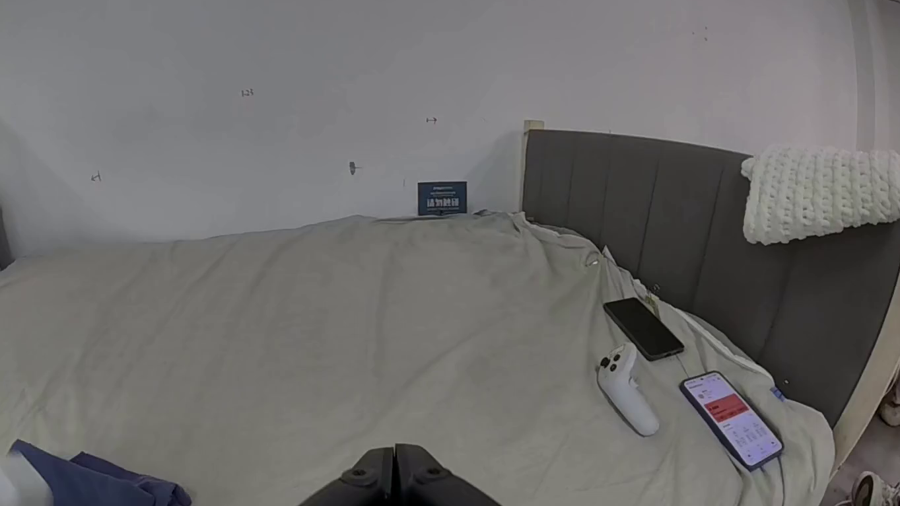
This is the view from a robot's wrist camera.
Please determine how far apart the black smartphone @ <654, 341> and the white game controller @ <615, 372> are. 0.14 m
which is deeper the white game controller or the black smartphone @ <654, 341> the black smartphone
